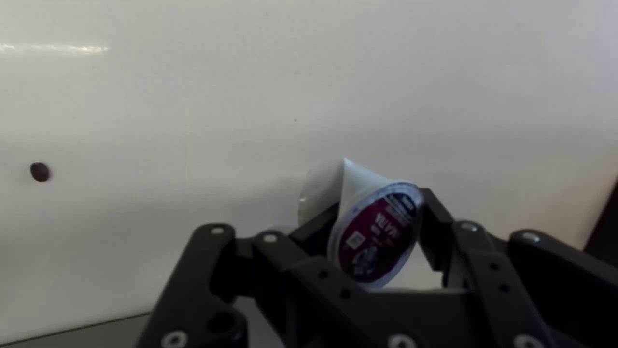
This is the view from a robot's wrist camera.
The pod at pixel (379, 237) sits 14.5 cm from the camera.
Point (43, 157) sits 18.7 cm from the camera.
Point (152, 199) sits 20.9 cm from the camera.
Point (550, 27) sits 20.4 cm from the camera.
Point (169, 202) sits 21.1 cm from the camera.
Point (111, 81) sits 17.7 cm from the camera.
